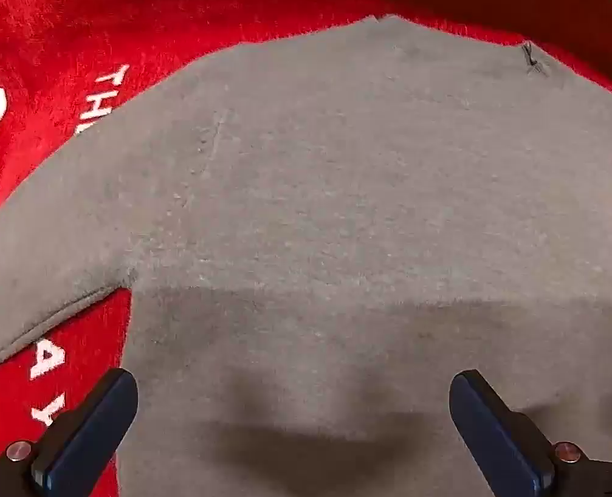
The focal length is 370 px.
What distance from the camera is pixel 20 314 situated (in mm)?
195

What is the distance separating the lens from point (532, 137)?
0.203 meters

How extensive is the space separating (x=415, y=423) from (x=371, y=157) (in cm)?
14.1

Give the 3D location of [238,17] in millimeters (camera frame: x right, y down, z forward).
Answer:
(-52, -186, 257)

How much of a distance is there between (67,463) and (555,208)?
0.249 m

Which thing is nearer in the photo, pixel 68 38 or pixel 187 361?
pixel 187 361

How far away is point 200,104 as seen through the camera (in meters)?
0.222

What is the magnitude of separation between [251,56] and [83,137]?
0.136 metres

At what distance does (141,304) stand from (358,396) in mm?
120

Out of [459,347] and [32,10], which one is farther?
[32,10]

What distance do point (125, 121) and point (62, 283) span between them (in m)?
0.118

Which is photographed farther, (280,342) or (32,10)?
(32,10)

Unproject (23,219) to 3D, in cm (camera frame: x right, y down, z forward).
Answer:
(-20.5, -2.3, 21.6)

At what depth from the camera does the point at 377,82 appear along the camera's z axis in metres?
0.220

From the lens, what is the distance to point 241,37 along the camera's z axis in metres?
0.252

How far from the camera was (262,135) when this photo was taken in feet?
0.691

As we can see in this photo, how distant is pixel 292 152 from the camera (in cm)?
20.6

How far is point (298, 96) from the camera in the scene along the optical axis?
219mm

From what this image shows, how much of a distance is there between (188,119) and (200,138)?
0.063ft

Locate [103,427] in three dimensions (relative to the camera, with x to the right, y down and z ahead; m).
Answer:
(-0.055, 0.049, 0.083)

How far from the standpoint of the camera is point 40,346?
196 mm
